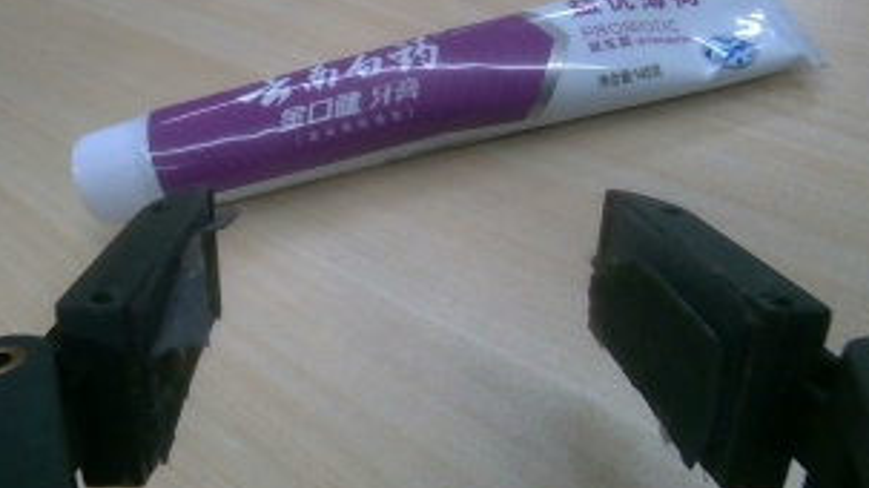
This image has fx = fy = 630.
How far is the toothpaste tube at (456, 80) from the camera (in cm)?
16.9
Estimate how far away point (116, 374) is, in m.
0.068
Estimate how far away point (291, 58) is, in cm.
22.1
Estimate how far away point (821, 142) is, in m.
0.154
